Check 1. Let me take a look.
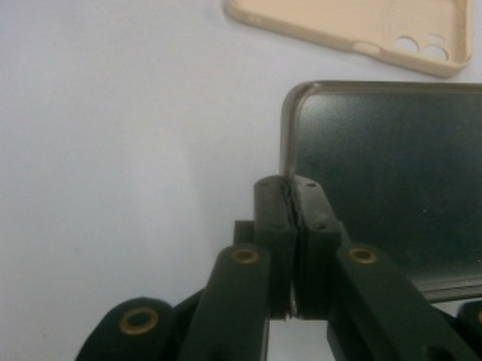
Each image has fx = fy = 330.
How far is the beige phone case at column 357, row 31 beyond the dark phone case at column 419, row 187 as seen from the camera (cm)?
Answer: 12.9 centimeters
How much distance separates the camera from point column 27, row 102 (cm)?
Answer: 19.1 centimeters
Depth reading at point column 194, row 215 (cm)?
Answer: 17.4 centimeters
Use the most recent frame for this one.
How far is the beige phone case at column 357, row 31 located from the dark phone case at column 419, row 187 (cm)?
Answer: 16.9 centimeters
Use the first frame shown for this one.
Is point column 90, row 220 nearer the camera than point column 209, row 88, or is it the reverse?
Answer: point column 90, row 220
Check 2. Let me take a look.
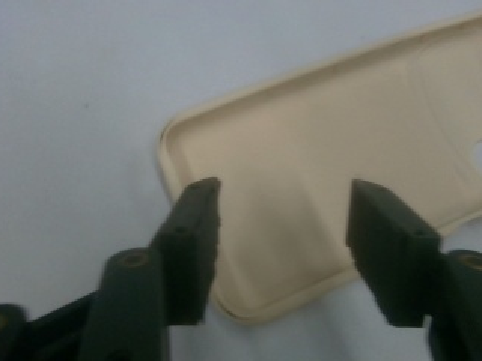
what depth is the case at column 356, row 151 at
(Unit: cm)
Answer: 13.4 centimeters
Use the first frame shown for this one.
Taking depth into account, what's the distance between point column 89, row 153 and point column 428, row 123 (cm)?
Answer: 16.5 centimeters
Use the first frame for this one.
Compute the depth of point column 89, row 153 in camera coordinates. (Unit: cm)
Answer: 18.3 centimeters
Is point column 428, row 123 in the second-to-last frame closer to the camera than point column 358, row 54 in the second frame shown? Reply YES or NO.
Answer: YES
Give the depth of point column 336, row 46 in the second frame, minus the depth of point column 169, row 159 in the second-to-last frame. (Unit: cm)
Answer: -3.9 centimeters
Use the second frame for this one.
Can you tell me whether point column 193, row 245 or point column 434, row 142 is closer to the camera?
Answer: point column 193, row 245
